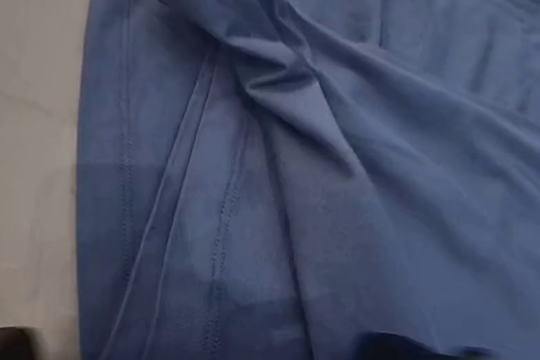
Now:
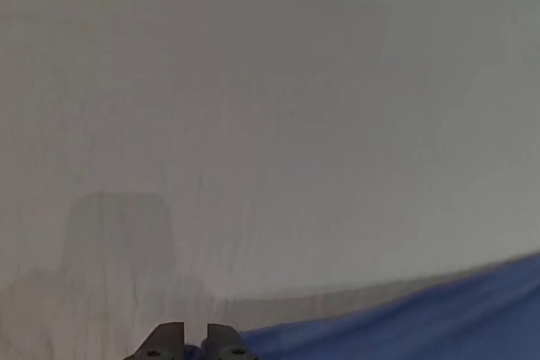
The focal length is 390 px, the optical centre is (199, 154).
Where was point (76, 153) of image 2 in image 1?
out of view
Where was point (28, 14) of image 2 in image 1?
out of view
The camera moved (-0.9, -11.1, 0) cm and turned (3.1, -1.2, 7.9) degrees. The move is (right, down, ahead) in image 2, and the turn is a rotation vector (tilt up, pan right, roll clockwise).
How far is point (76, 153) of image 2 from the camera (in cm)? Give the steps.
Same point in image 1: out of view, so can't triangulate
Depth ≈ 20.7 cm
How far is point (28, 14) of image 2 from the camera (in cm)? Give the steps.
Same point in image 1: out of view, so can't triangulate
Depth ≈ 25.5 cm
